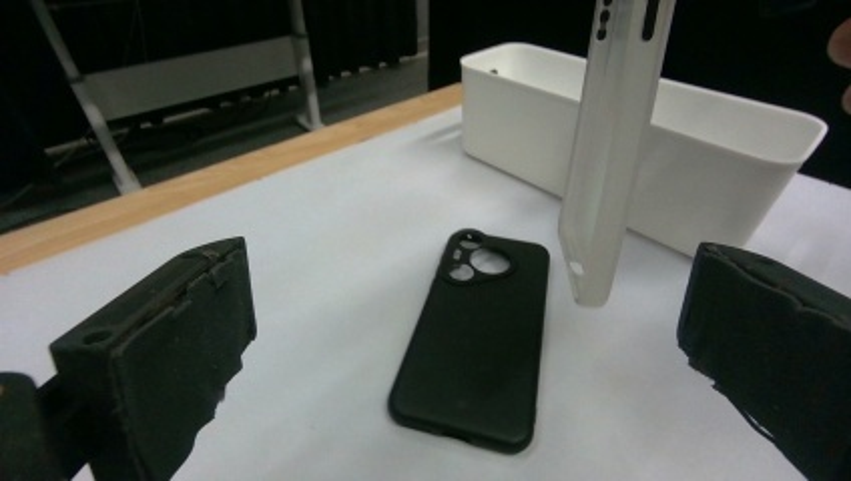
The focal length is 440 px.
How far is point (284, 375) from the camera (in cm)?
25.0
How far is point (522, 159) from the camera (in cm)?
39.7
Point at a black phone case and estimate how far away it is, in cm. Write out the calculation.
Pixel: (472, 335)
Edge pixels: (417, 321), (541, 354)
Size in the image = √((541 − 417)² + (354 − 321)²) = 128 px
Real size ≈ 7.6 cm
Depth = focal length × real size / size in the image = 440 × 7.6 / 128 = 26.1 cm
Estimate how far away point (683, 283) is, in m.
0.313
